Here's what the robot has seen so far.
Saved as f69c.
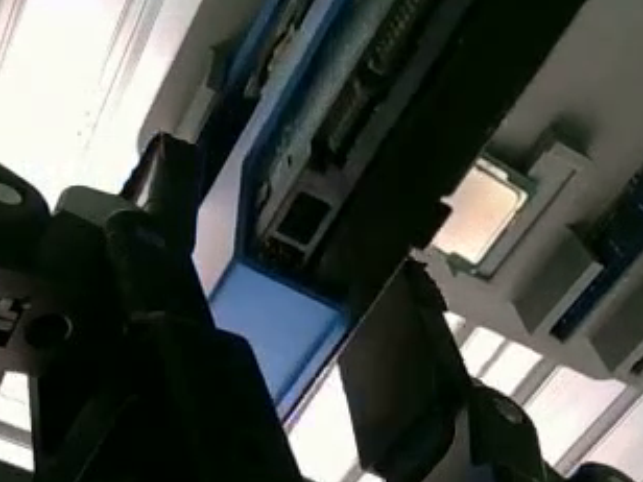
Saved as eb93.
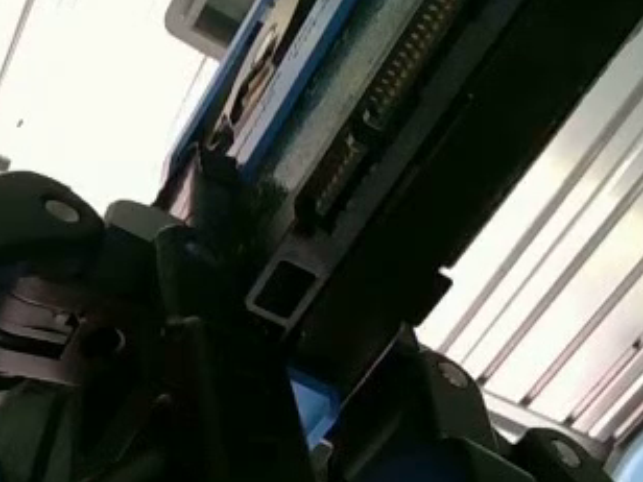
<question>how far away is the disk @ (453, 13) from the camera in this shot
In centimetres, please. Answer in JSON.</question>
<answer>{"value_cm": 10.5}</answer>
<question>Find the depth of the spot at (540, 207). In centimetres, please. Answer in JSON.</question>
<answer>{"value_cm": 54.5}</answer>
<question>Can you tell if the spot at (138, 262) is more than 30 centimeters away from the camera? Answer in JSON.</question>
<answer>{"value": false}</answer>
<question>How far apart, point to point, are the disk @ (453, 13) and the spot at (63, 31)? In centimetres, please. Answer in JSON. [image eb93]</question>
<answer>{"value_cm": 41.0}</answer>
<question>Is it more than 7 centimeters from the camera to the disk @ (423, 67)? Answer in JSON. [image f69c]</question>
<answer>{"value": true}</answer>
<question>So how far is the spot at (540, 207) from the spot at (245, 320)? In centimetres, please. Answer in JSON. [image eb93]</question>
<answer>{"value_cm": 46.5}</answer>
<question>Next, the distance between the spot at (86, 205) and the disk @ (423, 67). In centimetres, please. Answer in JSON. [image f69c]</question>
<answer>{"value_cm": 5.1}</answer>
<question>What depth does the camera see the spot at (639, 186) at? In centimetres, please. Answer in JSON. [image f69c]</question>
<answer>{"value_cm": 29.2}</answer>
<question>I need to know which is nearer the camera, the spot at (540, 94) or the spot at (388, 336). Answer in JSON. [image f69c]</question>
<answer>{"value": "spot at (388, 336)"}</answer>
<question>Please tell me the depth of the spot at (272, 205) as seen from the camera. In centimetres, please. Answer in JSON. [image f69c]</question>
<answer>{"value_cm": 13.1}</answer>
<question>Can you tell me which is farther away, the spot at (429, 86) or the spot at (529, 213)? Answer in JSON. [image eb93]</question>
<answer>{"value": "spot at (529, 213)"}</answer>
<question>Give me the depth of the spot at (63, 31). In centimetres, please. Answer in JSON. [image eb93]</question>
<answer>{"value_cm": 46.9}</answer>
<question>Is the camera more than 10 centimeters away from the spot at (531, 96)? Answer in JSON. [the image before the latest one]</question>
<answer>{"value": true}</answer>
